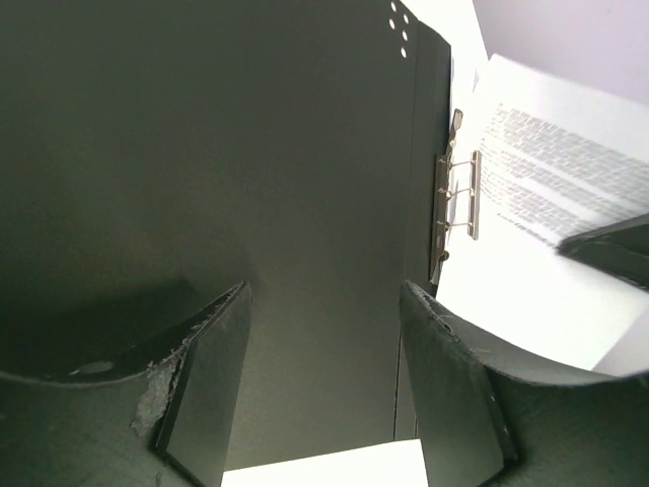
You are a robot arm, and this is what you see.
Prompt: need distance the metal clip at (456, 203) to the point at (194, 96)
Response: Somewhere around 8.3 in.

Prompt: Compared with the point at (27, 290), is the point at (194, 96) closer to the camera?
Response: No

Prompt: What distance is the metal clip at (456, 203) from the camera at?
Response: I'd estimate 12.1 in.

